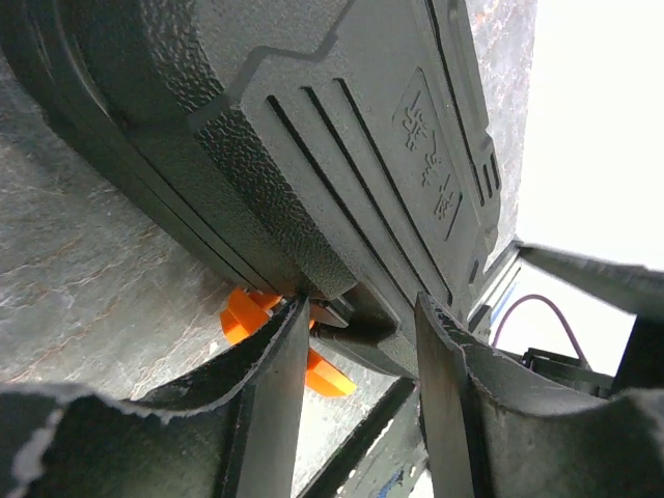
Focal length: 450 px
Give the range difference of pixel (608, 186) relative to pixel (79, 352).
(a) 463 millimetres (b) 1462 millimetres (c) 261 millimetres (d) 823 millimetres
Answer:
a
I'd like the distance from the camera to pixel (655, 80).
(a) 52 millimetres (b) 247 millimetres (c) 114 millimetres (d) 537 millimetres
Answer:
d
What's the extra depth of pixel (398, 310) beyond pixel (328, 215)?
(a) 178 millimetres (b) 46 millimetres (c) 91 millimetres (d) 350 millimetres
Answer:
b
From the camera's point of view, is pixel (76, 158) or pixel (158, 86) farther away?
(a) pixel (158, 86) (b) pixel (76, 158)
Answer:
b
